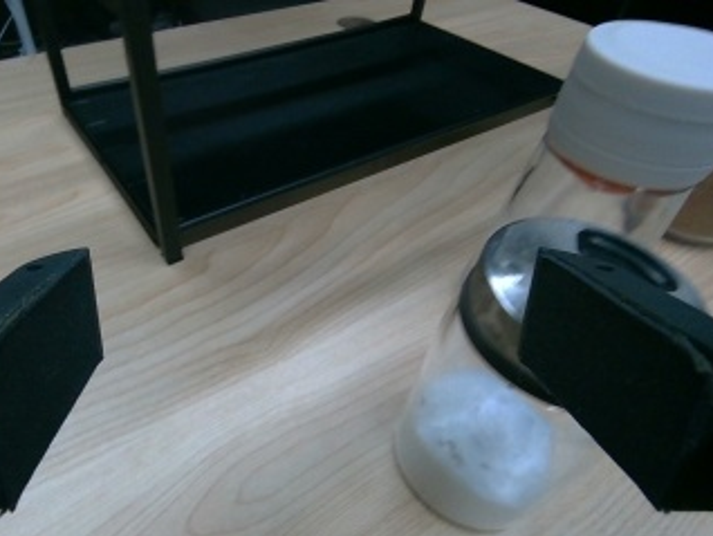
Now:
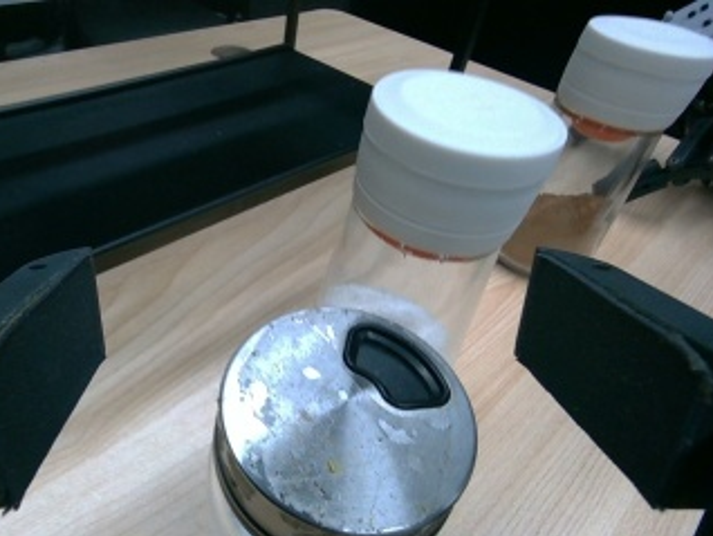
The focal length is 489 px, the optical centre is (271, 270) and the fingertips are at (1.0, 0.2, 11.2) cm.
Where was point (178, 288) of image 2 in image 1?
[337, 231]
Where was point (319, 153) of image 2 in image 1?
[458, 117]
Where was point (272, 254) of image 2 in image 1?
[419, 207]
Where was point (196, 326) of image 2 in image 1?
[357, 263]
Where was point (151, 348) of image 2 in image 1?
[320, 279]
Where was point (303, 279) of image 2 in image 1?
[451, 230]
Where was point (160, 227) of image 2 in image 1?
[315, 178]
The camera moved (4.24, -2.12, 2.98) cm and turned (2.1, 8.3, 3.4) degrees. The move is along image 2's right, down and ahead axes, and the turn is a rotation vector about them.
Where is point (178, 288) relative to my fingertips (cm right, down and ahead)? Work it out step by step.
Same point in image 1: (337, 231)
Lens distortion: small
With the camera's turn undone = (337, 231) rotated by (-2.1, -8.3, -3.4) degrees = (264, 248)
Disparity in x = 264 - 178 = 86 px
Pixels from centre = 264 - 271 = -7 px
Depth = (focal length * move right - pixels from centre * move ahead) / disparity = (489 * 4.24 - (-7) * 2.98) / 86 = (2073.36 - (-20.86)) / 86 = 2094.22 / 86 = 24.4 cm
Right of the camera = (x - centre x) * depth / focal length = (178 - 271) * 24.4 / 489 = -4.6 cm
Down from the camera = (y - centre y) * depth / focal length = (288 - 270) * 24.4 / 489 = 0.9 cm
From the fingertips = (right, down, depth) - fingertips = (-4.6, 0.9, 24.4) - (1.0, 0.2, 11.2) = (-5.6, 0.7, 13.2) cm
Would closing now pinch that exact spot? no
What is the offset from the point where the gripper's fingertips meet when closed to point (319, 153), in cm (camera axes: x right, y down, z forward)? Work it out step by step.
Same point in image 1: (458, 117)
Lens distortion: small
With the camera's turn undone = (458, 117) rotated by (-2.1, -8.3, -3.4) degrees = (371, 134)
Disparity in x = 371 - 319 = 52 px
Pixels from centre = 371 - 271 = 100 px
Depth = (focal length * move right - pixels from centre * move ahead) / disparity = (489 * 4.24 - 100 * 2.98) / 52 = (2073.36 - 298) / 52 = 1775.36 / 52 = 34.1 cm
Right of the camera = (x - centre x) * depth / focal length = (319 - 271) * 34.1 / 489 = 3.3 cm
Down from the camera = (y - centre y) * depth / focal length = (153 - 270) * 34.1 / 489 = -8.2 cm
From the fingertips = (right, down, depth) - fingertips = (3.3, -8.2, 34.1) - (1.0, 0.2, 11.2) = (2.3, -8.4, 22.9) cm
Would closing now pinch that exact spot? no
